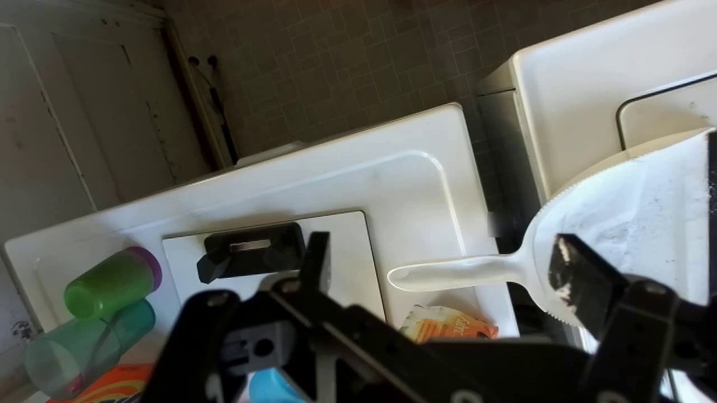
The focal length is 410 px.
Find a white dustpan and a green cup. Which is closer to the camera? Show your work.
White dustpan: at (632, 224), depth ≈ 43.9 cm
Green cup: at (112, 283), depth ≈ 54.7 cm
Comparison: 43.9 < 54.7
Answer: white dustpan
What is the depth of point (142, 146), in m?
1.309
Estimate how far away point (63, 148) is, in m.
1.055
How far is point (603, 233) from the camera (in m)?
0.444
